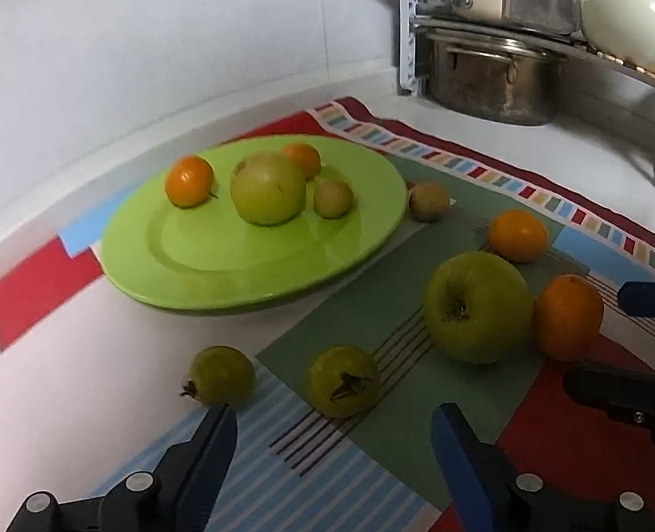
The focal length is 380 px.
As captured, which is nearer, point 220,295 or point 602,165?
point 220,295

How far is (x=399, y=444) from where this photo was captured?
13.5cm

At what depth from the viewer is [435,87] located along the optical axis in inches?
18.50

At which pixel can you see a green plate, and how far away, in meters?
(216,258), 0.228 meters

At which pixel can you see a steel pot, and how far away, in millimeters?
(490, 75), 391 millimeters

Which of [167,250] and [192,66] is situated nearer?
[167,250]

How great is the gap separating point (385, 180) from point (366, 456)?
0.629 ft

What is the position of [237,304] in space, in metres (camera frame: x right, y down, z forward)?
(-0.044, 0.018, 0.178)

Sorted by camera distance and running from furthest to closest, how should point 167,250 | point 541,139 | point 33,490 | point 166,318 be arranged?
point 541,139 → point 167,250 → point 166,318 → point 33,490

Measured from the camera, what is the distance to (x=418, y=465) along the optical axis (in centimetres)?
12.7

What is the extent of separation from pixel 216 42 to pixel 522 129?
1.227ft

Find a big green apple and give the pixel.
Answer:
(477, 307)

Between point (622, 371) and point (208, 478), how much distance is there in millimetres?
139

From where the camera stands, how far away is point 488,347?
13.9 centimetres

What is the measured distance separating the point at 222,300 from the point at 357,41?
42.6cm

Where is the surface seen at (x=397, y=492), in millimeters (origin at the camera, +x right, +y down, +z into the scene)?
(26, 83, 119)

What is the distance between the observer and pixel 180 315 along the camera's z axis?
0.200 meters

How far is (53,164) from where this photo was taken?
0.840 ft

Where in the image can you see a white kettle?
[637,24]

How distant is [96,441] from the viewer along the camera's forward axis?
0.139 m

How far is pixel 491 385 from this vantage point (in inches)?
5.94
